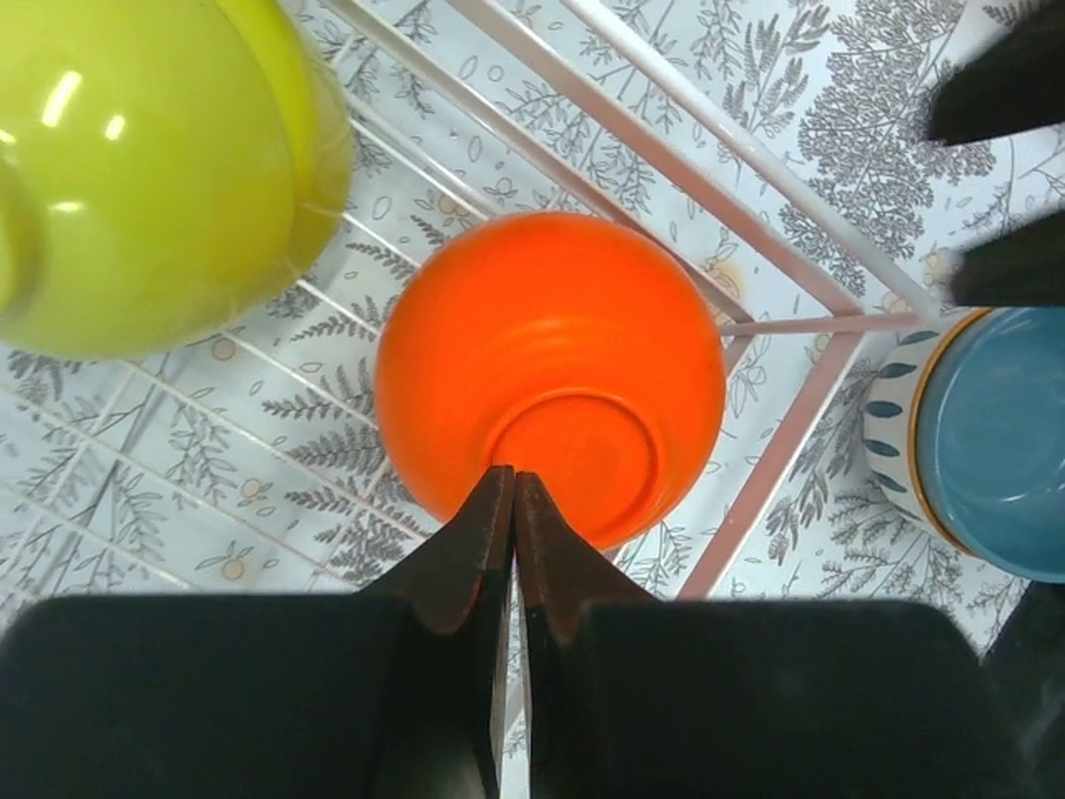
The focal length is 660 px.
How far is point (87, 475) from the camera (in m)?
0.25
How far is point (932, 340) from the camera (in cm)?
26.6
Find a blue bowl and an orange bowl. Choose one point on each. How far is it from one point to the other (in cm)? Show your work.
Blue bowl: at (992, 403), depth ≈ 28.9 cm
Orange bowl: at (553, 345), depth ≈ 16.1 cm
Gap across the image ≈ 20.4 cm
Depth gap = 28.9 - 16.1 = 12.8 cm
Straight-line distance = sqrt(gap across the image^2 + depth gap^2) = sqrt(20.4^2 + 12.8^2) = 24.1 cm
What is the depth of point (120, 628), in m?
0.03
